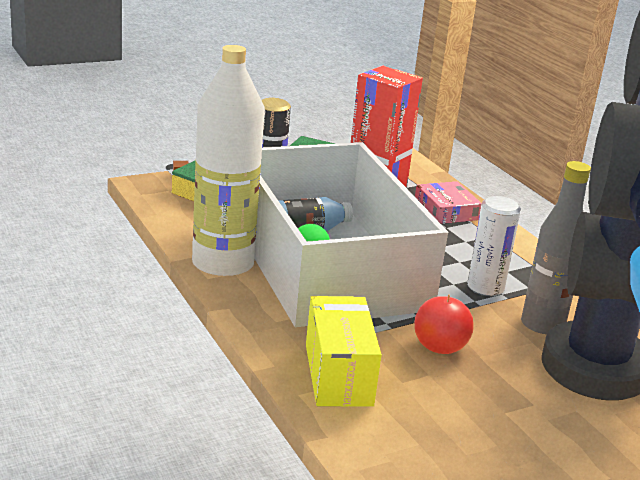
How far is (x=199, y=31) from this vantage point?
4.60m

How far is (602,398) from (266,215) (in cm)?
49.6

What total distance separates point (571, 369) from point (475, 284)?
23.0 centimetres

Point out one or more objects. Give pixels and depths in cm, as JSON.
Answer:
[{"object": "can", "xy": [493, 246], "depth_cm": 138.5}, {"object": "bottle", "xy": [317, 212], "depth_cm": 151.3}]

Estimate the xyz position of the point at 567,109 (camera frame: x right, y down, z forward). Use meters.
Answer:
(0.766, -0.404, 3.162)

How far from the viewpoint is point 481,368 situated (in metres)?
1.27

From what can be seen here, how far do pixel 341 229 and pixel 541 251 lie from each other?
0.35 m

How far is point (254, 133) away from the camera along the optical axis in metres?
1.33

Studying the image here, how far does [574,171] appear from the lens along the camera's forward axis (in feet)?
4.14

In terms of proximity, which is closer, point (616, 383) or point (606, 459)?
point (606, 459)

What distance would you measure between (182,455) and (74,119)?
5.980 feet

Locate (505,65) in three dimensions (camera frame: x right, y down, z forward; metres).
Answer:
(0.617, -0.581, 3.400)

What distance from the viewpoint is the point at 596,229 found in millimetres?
1179

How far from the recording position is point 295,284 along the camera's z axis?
4.251ft

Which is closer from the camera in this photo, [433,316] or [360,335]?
[360,335]

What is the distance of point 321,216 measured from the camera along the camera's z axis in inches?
59.66

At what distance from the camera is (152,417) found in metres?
2.16
